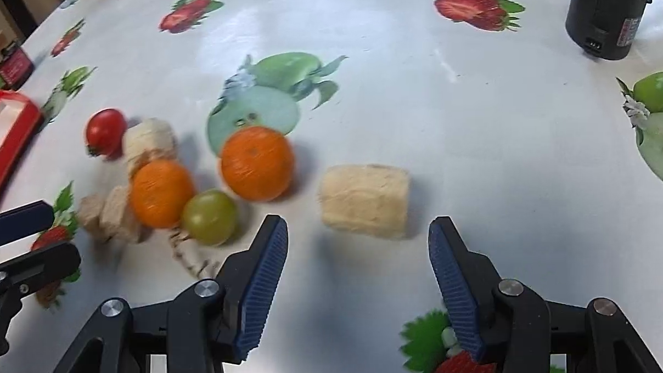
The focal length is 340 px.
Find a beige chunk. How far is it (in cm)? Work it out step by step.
Location: (361, 198)
Edges: (318, 194), (407, 204)
Apparent size = √((407 - 318)² + (204 - 194)²) = 90 px
Physical size ≈ 3.6 cm
Distance from the camera = focal length × physical size / apparent size = 340 × 3.6 / 90 = 13.6 cm
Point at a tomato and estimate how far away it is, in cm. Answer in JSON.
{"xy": [105, 131], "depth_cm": 17.6}
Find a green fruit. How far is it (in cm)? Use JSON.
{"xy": [211, 213], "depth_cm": 13.7}
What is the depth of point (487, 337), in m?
0.064
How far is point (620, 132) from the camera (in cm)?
15.7
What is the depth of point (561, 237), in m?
0.130
